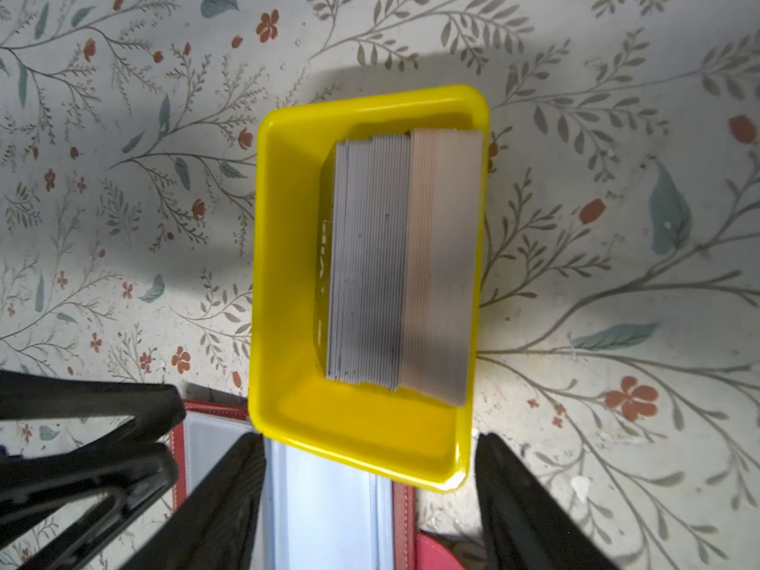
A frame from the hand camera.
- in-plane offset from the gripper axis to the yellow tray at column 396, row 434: 0.9 centimetres to the right, then 3.9 centimetres down
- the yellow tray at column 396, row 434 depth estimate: 14.5 centimetres
